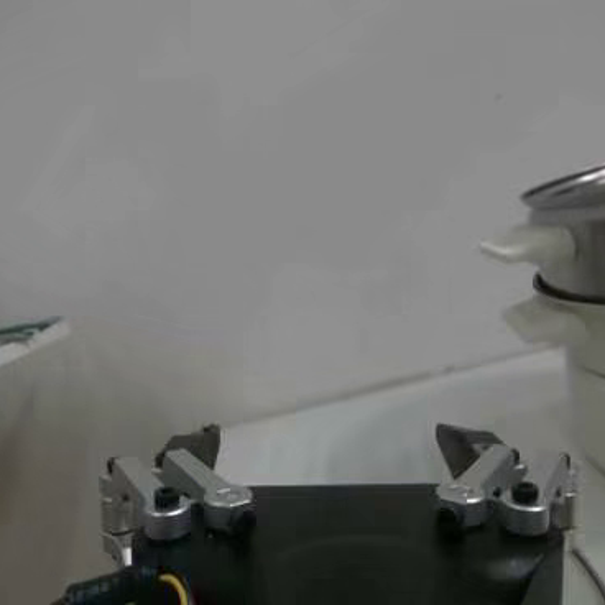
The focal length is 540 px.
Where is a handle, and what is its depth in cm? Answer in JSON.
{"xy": [538, 244], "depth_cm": 37.0}
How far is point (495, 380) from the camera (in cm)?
65.5
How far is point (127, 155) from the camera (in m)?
0.719
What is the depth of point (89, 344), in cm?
78.2
